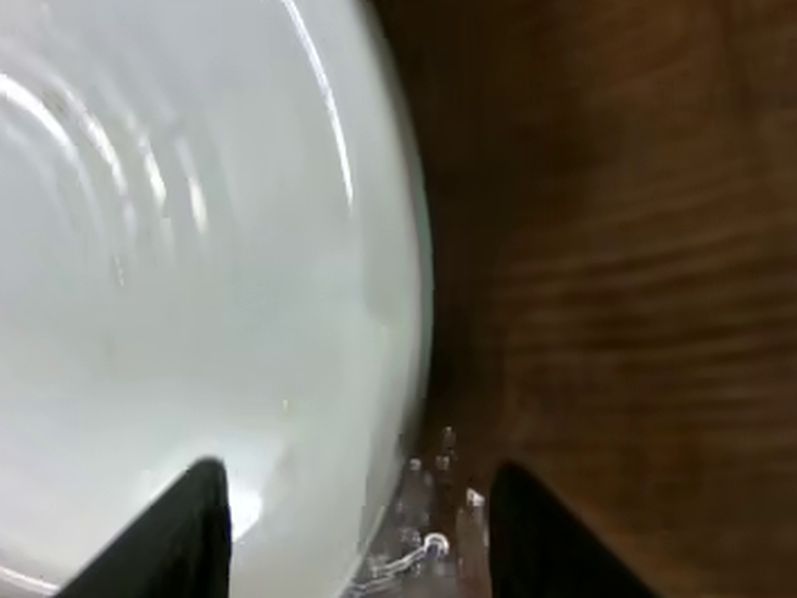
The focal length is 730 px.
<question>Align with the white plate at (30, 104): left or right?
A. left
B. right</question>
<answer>A.</answer>
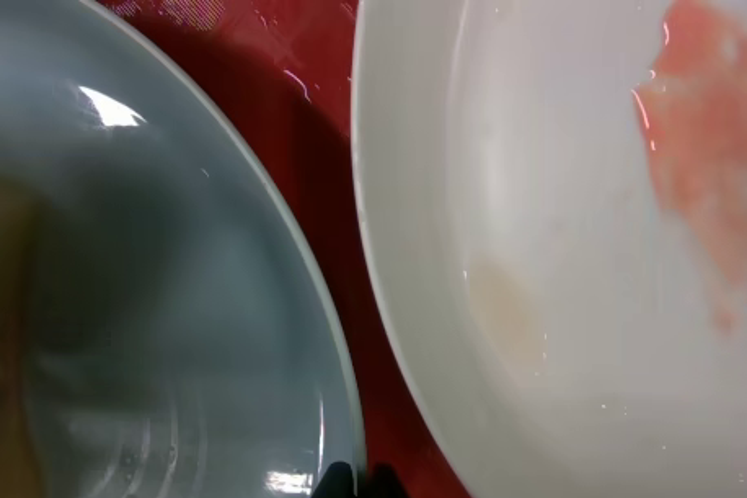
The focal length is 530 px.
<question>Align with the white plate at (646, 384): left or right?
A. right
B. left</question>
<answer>A.</answer>
